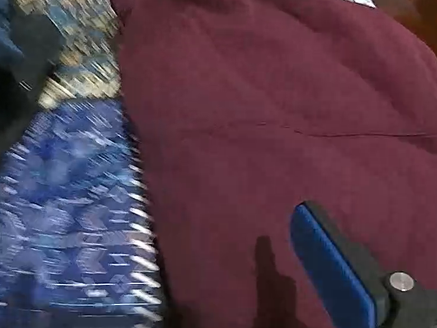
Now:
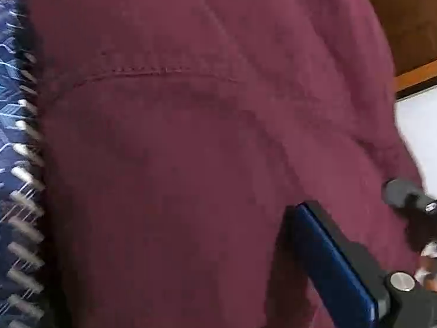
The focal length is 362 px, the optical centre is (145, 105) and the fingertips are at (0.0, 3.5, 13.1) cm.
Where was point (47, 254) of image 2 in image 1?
[160, 261]
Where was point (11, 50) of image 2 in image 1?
[123, 137]
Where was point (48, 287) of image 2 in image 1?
[161, 282]
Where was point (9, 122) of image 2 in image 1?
[127, 181]
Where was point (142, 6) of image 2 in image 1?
[190, 93]
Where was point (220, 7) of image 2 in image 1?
[250, 74]
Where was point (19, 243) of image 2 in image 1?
[140, 256]
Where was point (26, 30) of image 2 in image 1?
[129, 121]
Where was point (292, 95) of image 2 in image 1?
[317, 120]
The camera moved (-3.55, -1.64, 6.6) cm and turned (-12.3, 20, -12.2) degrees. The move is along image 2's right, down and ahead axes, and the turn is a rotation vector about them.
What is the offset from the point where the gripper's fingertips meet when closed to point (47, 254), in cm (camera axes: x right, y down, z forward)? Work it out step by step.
Match in image 1: (160, 261)
Lens distortion: noticeable, but triangulation still works here
Without the rotation = (160, 261) rotated by (12.3, -20, 12.2) degrees = (8, 168)
Parallax in y = 168 - 254 = -86 px
Pixels from centre = 168 - 105 = 63 px
Depth = (focal length × move down - pixels from centre × move ahead) / parallax = (362 × (-1.64) - 63 × 6.6) / (-86) = (-593.68 - 415.8) / (-86) = -1009.48 / (-86) = 11.7 cm
Right of the camera ≈ -3.5 cm
Down from the camera ≈ 5.3 cm
From the fingertips = (right, down, depth) - fingertips = (-3.5, 5.3, 11.7) - (0.0, 3.5, 13.1) = (-3.5, 1.8, -1.4) cm
Between the fingers? maybe
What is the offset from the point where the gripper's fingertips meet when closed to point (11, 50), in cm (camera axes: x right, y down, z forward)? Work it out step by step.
Match in image 1: (123, 137)
Lens distortion: too large to triangulate
Depth ≈ 15.0 cm
Right of the camera ≈ -5.9 cm
Down from the camera ≈ -2.4 cm
From the fingertips = (right, down, depth) - fingertips = (-5.9, -2.4, 15.0) - (0.0, 3.5, 13.1) = (-5.9, -5.9, 1.9) cm
Between the fingers? no
